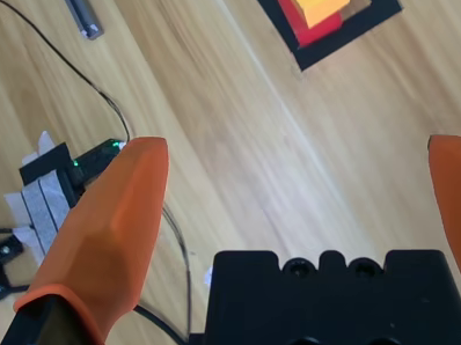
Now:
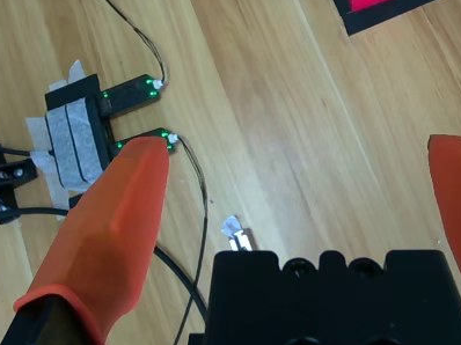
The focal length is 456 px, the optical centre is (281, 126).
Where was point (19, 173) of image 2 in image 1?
[5, 250]
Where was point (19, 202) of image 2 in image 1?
[10, 278]
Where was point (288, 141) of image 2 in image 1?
[258, 185]
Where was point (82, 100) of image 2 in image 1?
[54, 172]
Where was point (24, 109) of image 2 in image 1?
[1, 186]
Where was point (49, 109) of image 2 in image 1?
[24, 184]
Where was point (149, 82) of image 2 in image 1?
[116, 145]
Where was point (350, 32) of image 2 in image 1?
[302, 68]
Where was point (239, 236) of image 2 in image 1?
hidden
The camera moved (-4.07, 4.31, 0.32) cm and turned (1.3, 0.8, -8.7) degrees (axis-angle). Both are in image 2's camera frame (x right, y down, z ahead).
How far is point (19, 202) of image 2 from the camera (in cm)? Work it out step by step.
In image 1: (10, 278)
Lens distortion: small
With the camera's turn undone = (10, 278) rotated by (-1.3, -0.8, 8.7) degrees = (-22, 247)
Parallax in y = 247 - 202 = 45 px
Pixels from centre = 247 - 126 = 121 px
Depth = (focal length * move down - pixels from centre * move ahead) / parallax = (456 * 4.31 - 121 * 0.32) / 45 = (1965.36 - 38.72) / 45 = 1926.64 / 45 = 42.8 cm
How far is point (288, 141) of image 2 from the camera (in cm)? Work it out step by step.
In image 1: (258, 185)
Lens distortion: small
With the camera's turn undone = (258, 185) rotated by (-1.3, -0.8, 8.7) degrees = (242, 191)
Parallax in y = 191 - 141 = 50 px
Pixels from centre = 191 - 126 = 65 px
Depth = (focal length * move down - pixels from centre * move ahead) / parallax = (456 * 4.31 - 65 * 0.32) / 50 = (1965.36 - 20.8) / 50 = 1944.56 / 50 = 38.9 cm
